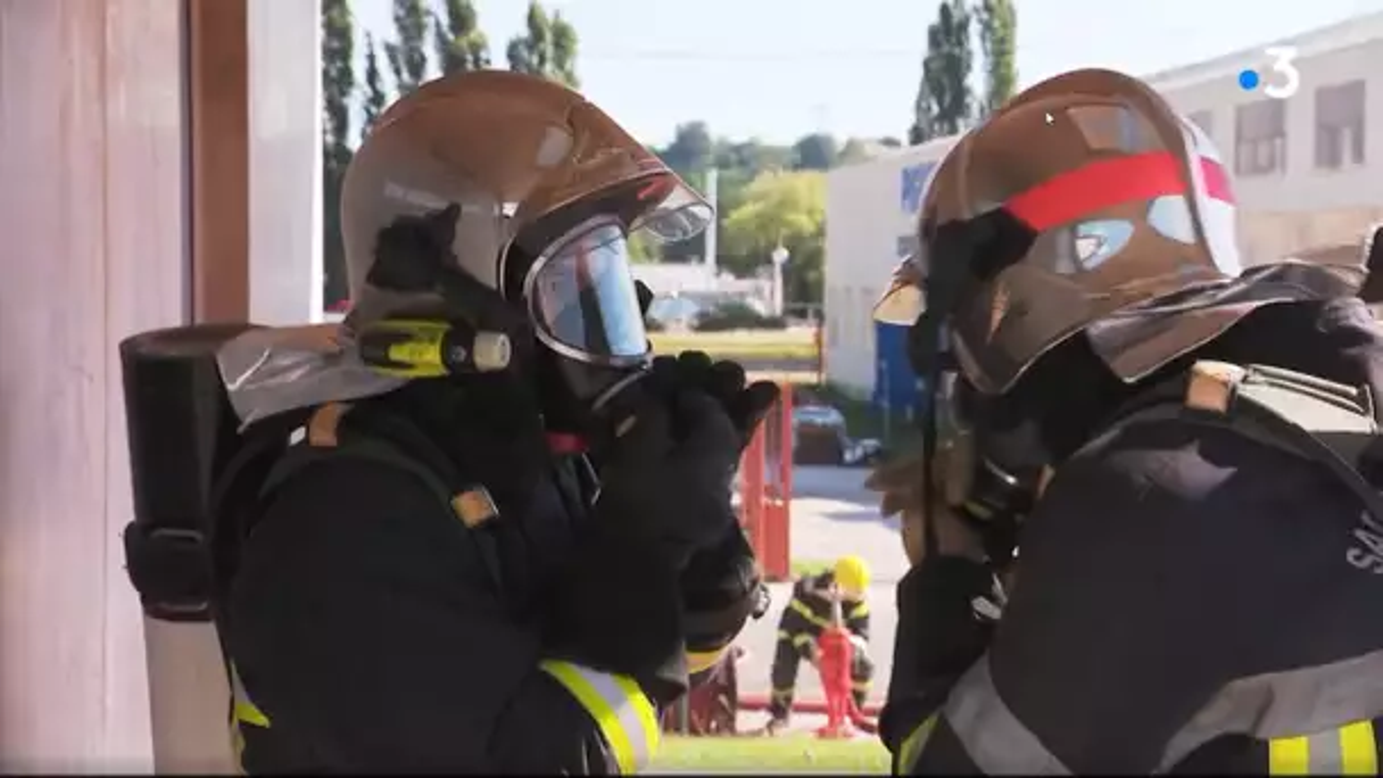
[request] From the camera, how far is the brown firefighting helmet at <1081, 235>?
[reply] 2.00 m
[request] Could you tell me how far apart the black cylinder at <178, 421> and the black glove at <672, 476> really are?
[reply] 0.50 m
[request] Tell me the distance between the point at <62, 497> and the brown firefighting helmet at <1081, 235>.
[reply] 1.10 m
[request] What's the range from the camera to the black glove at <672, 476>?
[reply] 2.00 m
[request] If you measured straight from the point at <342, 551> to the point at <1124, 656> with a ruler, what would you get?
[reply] 0.62 m
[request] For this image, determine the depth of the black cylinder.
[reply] 2.22 m
